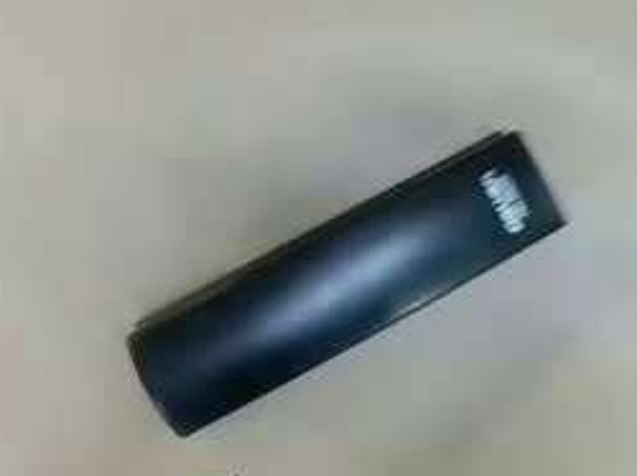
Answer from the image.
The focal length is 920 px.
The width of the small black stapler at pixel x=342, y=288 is 3 cm.
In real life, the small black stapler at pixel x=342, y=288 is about 11 cm long.
